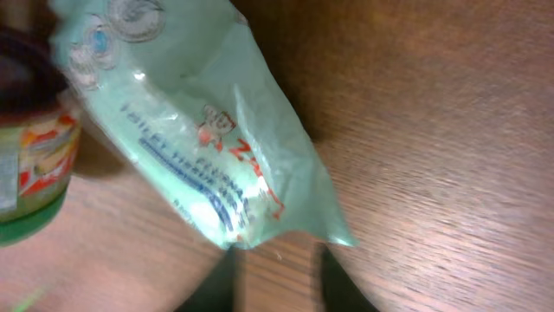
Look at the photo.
If you read the image row by row starting at the bottom edge, which of the teal packet at pixel (160, 59) or the green lid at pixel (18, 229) comes up first? Answer: the green lid
In a re-render with exponential distance fog, which would show stronger contrast, the teal packet at pixel (160, 59) or the green lid? Answer: the teal packet
If the camera's near clipping plane were pushed steadily outward, which of the green lid or the teal packet at pixel (160, 59) would get clipped first? Answer: the teal packet
If the robot collected items in top-down order as shown in the photo, which of the green lid or the teal packet at pixel (160, 59) would be collected later? Answer: the green lid
Would someone who claims the green lid lies right of the image centre be mistaken? Answer: yes
When the green-lidded jar is dragged toward the photo's centre, which side of it trails, right or left? Answer: left
